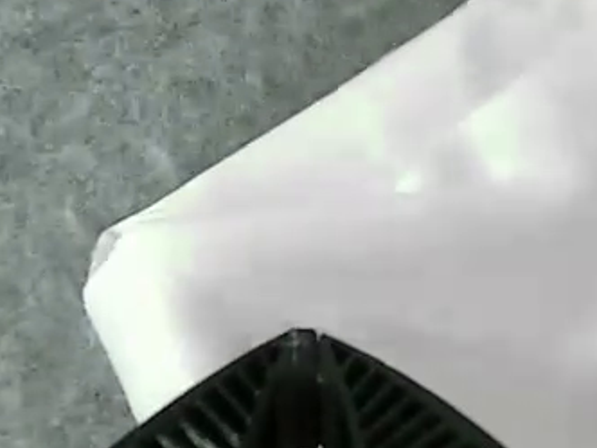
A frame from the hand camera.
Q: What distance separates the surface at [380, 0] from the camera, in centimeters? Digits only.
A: 17.1
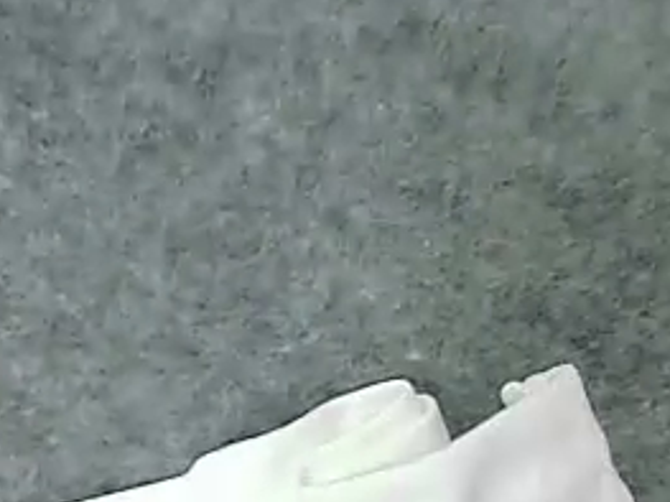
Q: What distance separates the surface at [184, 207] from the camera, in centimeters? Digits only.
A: 19.2
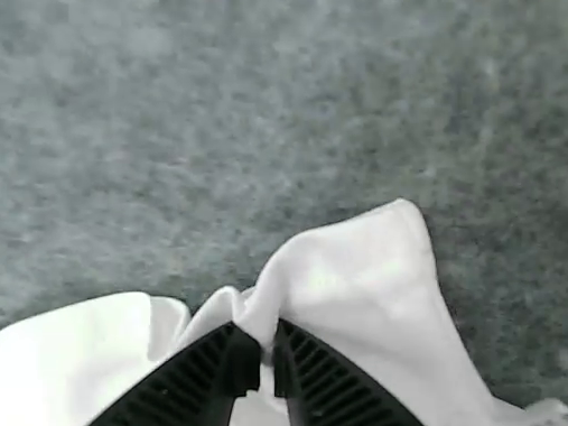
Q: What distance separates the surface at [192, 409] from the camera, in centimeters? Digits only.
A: 9.1
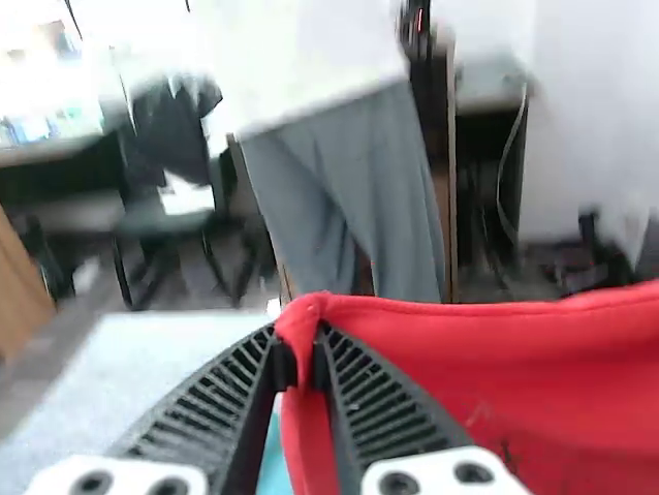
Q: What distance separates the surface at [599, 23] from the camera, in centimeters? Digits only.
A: 147.7
